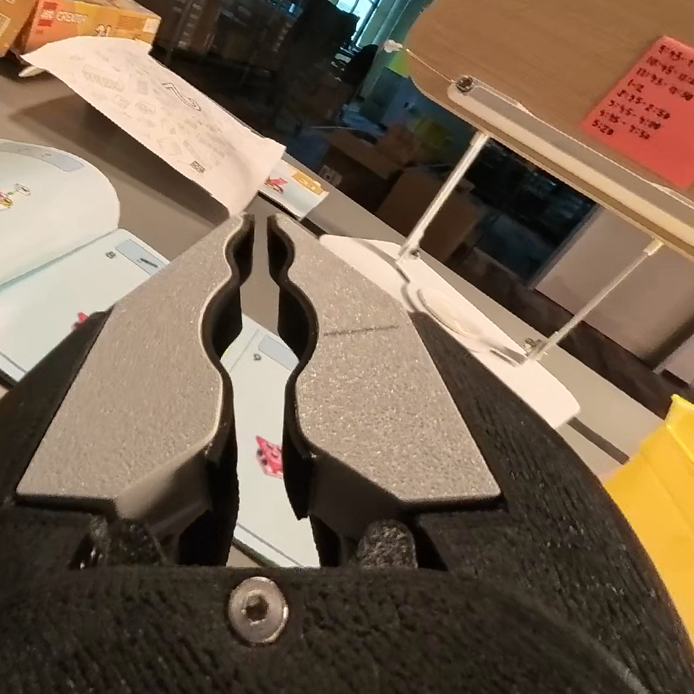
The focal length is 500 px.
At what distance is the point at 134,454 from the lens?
2.73 inches

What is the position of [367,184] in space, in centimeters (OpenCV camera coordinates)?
(11.0, -100.6, 300.3)

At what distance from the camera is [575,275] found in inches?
153.43

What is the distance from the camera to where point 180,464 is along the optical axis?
69 millimetres

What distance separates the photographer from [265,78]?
415.2 centimetres

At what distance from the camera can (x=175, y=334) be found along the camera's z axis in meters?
0.088

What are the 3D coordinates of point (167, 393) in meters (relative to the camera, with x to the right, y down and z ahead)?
(-0.029, 0.007, 0.078)

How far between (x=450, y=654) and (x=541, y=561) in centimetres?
1.8

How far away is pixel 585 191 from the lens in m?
0.367

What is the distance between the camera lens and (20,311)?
0.187 metres

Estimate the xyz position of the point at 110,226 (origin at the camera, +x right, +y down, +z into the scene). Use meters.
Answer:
(-0.134, -0.068, 0.258)

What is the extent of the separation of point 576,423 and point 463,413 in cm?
40.2

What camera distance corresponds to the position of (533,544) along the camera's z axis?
6.9cm

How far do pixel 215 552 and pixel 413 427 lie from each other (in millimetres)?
120

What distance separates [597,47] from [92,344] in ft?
1.362

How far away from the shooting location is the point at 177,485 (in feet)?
0.226
